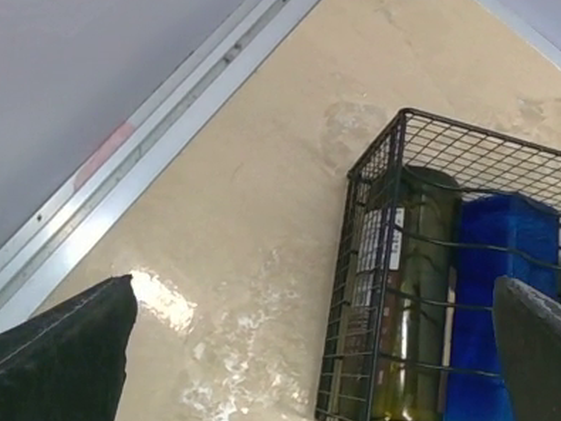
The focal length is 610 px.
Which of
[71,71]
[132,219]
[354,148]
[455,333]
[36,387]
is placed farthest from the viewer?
[354,148]

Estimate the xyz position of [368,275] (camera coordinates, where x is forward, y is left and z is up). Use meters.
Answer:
(0.435, -0.064, -0.046)

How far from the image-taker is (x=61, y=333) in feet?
0.368

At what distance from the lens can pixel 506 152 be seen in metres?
0.548

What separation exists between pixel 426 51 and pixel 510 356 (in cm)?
47.6

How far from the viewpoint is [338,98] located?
0.536 meters

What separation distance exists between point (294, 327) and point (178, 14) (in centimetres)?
25.6

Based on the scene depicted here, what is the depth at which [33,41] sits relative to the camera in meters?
0.335

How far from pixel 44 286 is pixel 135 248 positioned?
0.225ft

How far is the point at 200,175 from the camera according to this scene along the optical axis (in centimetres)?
50.2

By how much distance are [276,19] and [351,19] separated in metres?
0.070

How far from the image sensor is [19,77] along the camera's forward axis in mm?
347

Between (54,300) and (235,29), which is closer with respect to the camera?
(54,300)

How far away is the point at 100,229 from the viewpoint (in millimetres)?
481

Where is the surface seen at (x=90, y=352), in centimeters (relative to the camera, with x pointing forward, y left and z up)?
(12.5, 3.7, -2.7)

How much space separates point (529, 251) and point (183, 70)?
0.322 meters

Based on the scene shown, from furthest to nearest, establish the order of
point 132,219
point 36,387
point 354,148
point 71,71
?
1. point 354,148
2. point 132,219
3. point 71,71
4. point 36,387

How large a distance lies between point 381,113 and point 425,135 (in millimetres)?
45

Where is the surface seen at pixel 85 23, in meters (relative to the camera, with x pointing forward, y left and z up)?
(0.366, 0.113, 0.110)

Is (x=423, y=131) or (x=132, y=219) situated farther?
(x=423, y=131)

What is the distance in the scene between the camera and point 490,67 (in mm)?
571

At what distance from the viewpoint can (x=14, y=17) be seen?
305 millimetres

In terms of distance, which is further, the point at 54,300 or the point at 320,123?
the point at 320,123
